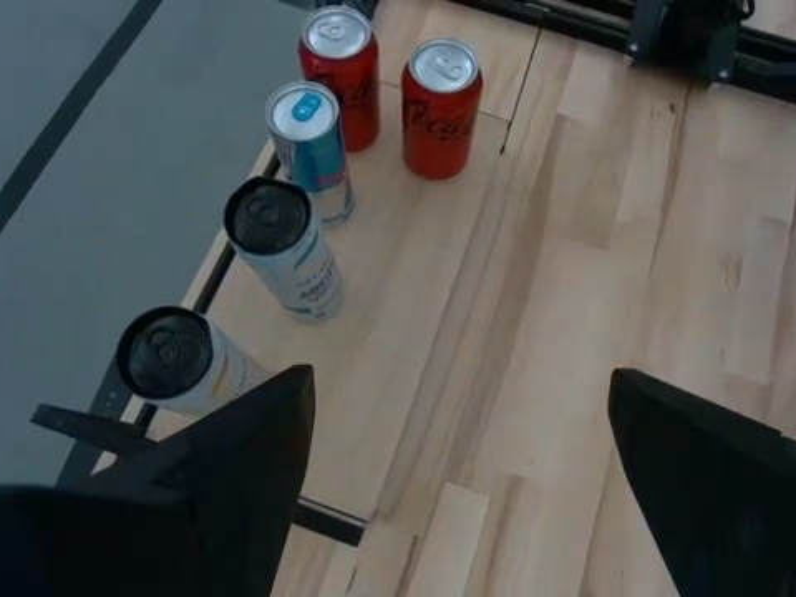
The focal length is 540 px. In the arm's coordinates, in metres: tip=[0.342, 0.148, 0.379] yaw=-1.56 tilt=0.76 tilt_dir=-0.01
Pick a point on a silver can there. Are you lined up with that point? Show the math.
Silver can there: pixel (166, 359)
Where the gripper would land, going straight down: (434, 506)
Gap right in the image: about -0.154 m
Gap up in the image: about 0.066 m
Image right, in the arm's axes = (cos(yaw), sin(yaw)) = (cos(-1.56), sin(-1.56)) = (0.011, -1.000)
Image up, in the arm's axes = (-sin(yaw), cos(yaw)) = (1.000, 0.011)
Move = gap right * image right + gap up * image up = -0.154 * (0.011, -1.000) + 0.066 * (1.000, 0.011) = (0.064, 0.155) m
Target = tip + move = (0.342, 0.148) + (0.064, 0.155) = (0.406, 0.303) m
Distance to move = sqrt(0.064^2 + 0.155^2) = 0.168 m
Lined up (within 0.02 m)? 0.168 >= 0.02, so no
